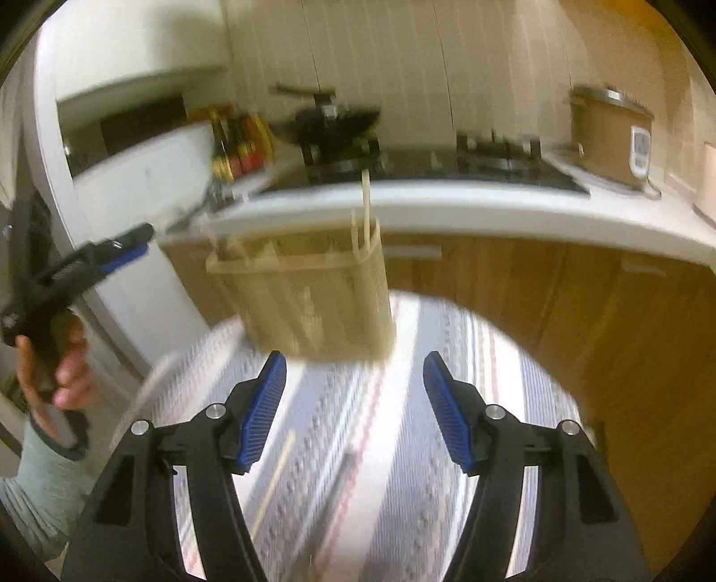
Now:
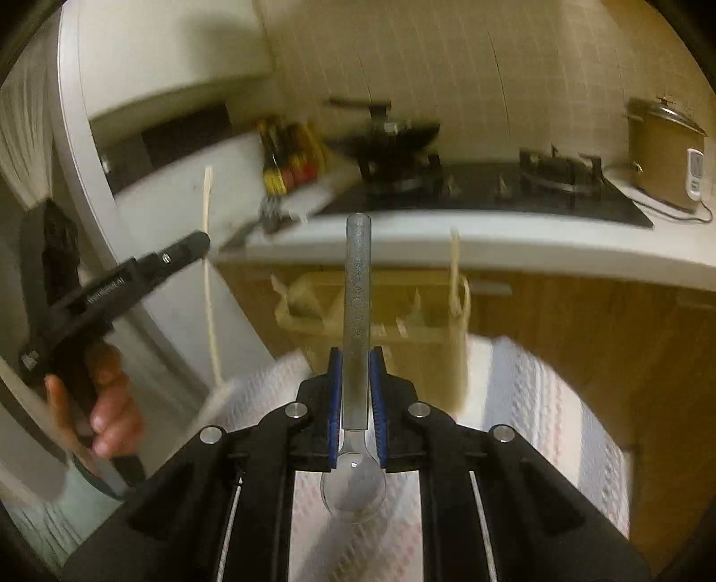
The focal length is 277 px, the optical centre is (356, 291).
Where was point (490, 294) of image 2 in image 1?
[423, 257]
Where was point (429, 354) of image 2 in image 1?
[343, 284]
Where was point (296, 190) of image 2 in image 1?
[242, 177]
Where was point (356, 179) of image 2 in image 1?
[300, 165]
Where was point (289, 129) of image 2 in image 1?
[240, 119]
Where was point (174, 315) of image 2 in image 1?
[123, 298]
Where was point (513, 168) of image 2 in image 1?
[450, 150]
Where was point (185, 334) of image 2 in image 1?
[134, 318]
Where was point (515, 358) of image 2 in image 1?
[443, 310]
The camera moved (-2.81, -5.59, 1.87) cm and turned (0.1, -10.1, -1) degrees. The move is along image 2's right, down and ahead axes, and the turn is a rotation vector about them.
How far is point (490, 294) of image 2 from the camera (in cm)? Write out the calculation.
In image 1: (423, 257)
Lens distortion: too large to triangulate
Depth ≈ 41.3 cm
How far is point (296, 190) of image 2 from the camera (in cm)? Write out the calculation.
In image 1: (242, 177)
Lens distortion: too large to triangulate
Depth ≈ 88.9 cm
